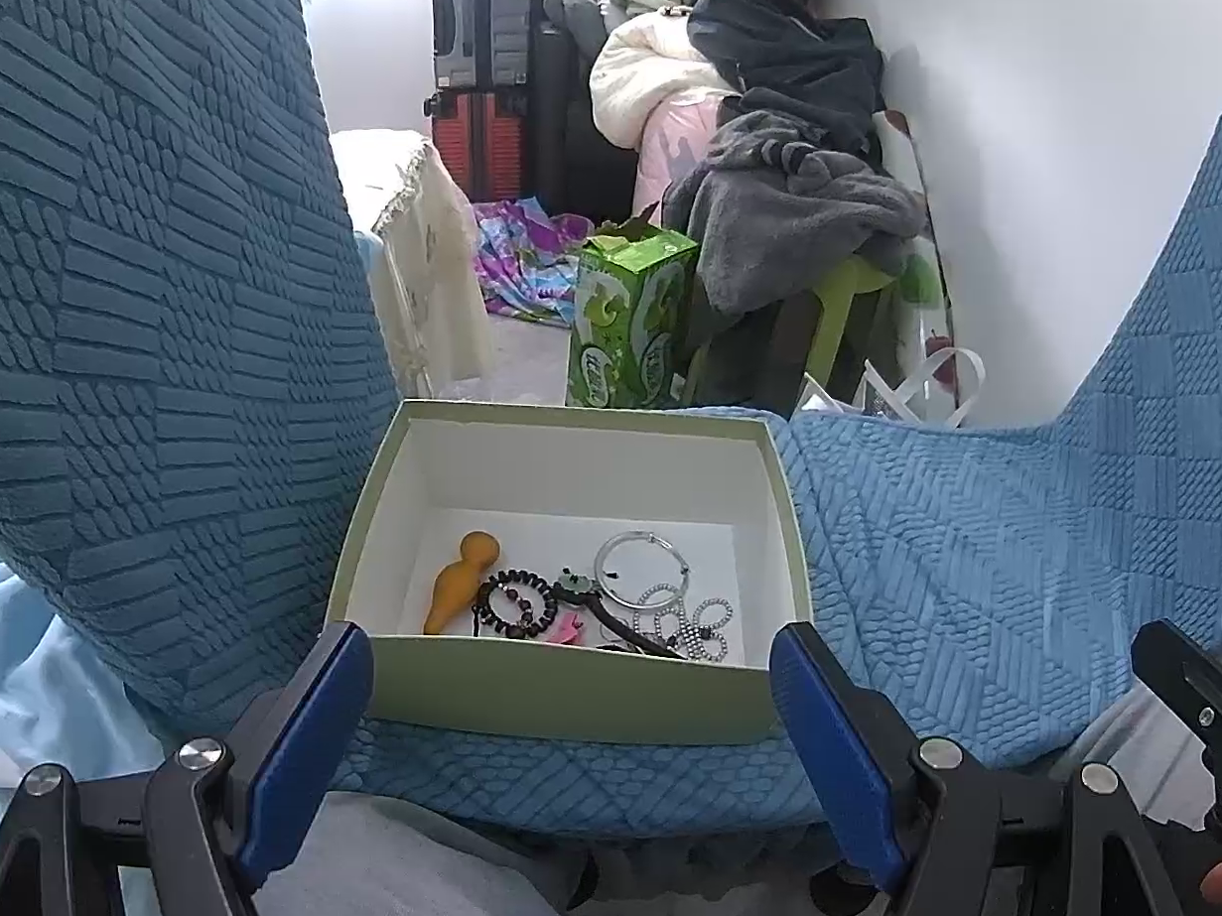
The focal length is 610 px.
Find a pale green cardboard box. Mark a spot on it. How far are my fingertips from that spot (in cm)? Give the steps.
Where the fingertips would meet: at (569, 621), depth ≈ 13.1 cm
Pale green cardboard box: at (530, 474), depth ≈ 43.4 cm
Forward = object depth - fingertip depth = 43.4 - 13.1 = 30.3 cm
Right of the fingertips ≈ -2.8 cm
Down from the fingertips ≈ -2.6 cm
Distance = sqrt(forward^2 + right^2 + down^2) = sqrt(30.3^2 + (-2.8)^2 + (-2.6)^2) = 30.5 cm
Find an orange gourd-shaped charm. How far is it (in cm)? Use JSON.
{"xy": [459, 583], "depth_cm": 39.7}
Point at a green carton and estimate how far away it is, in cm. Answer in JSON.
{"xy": [634, 269], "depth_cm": 88.2}
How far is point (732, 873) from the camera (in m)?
0.608
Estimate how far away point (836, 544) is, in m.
0.449
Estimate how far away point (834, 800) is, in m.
0.083
